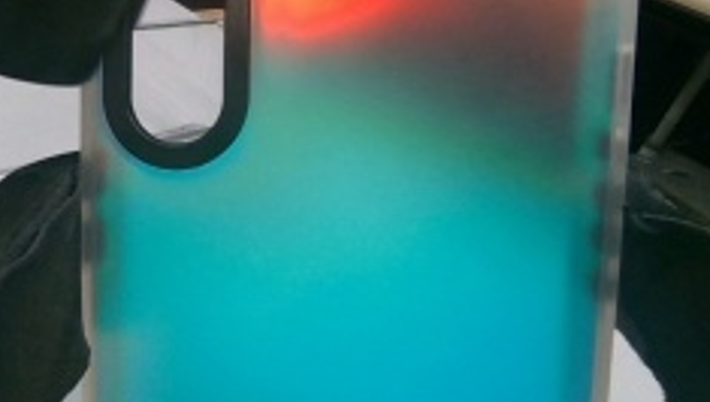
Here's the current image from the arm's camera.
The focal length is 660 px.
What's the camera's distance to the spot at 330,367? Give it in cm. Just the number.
8.6
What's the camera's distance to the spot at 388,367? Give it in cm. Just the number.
8.6
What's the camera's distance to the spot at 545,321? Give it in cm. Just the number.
8.7
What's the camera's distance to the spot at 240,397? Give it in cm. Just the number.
8.6
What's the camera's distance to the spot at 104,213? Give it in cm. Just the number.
7.7
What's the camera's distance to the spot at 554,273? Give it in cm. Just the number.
8.6
